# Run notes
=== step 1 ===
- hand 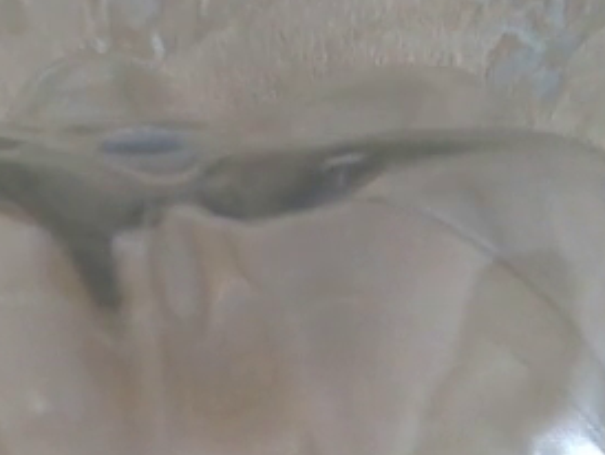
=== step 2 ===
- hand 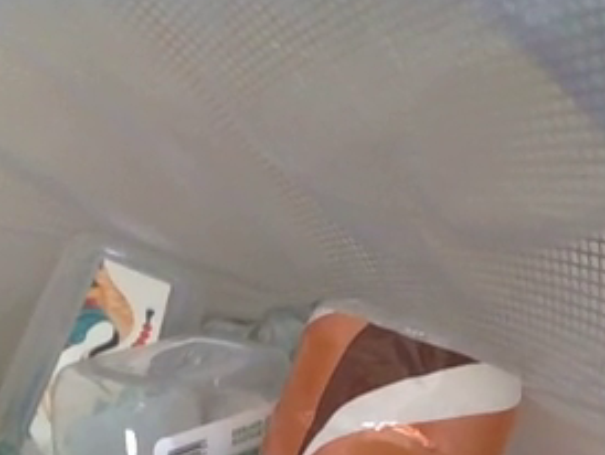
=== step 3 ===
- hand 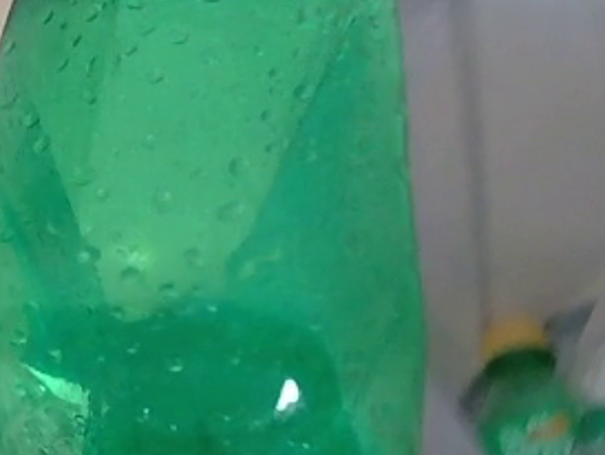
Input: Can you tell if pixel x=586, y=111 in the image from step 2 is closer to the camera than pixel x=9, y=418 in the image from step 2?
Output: yep
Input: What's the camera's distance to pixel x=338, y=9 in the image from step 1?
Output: The depth is 5.9 inches.
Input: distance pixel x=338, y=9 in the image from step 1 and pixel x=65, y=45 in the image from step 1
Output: About 1.9 inches.
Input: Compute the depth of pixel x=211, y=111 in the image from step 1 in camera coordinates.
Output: That's 6.0 inches.
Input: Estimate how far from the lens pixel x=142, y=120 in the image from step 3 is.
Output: The depth is 2.5 inches.
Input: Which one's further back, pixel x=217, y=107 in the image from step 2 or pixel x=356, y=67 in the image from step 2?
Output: Pixel x=217, y=107 in the image from step 2, by depth.
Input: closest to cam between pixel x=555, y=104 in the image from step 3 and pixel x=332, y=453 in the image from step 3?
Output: That's pixel x=332, y=453 in the image from step 3.
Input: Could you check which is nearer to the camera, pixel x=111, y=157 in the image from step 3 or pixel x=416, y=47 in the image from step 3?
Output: The closer one is pixel x=111, y=157 in the image from step 3.
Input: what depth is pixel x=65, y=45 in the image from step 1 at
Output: It's roughly 6.0 inches from the lens.
